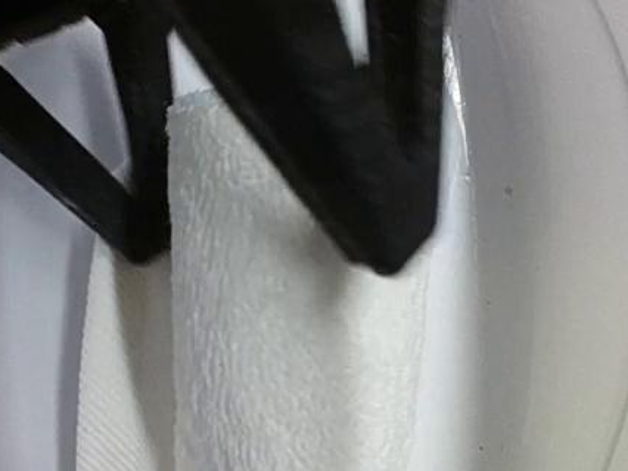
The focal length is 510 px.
### how far apart point (283, 355) and point (344, 298)
(Unit: metres) Leave out the unit.
0.013

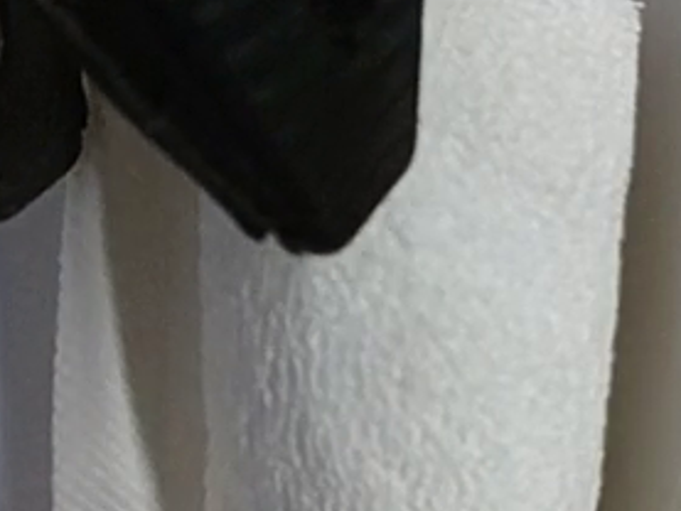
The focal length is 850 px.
### how far apart point (347, 431) and point (406, 234)
(Unit: metres) Leave out the unit.
0.019

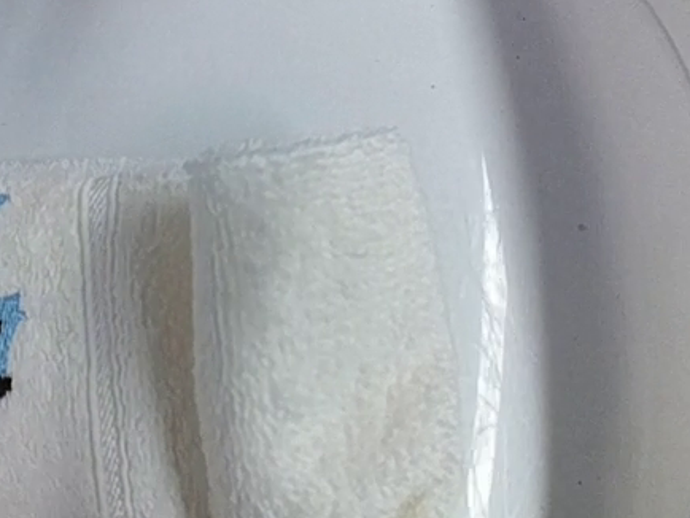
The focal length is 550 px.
### how far apart point (67, 108) and point (26, 485)
(Unit: metres) Leave out the unit.
0.088

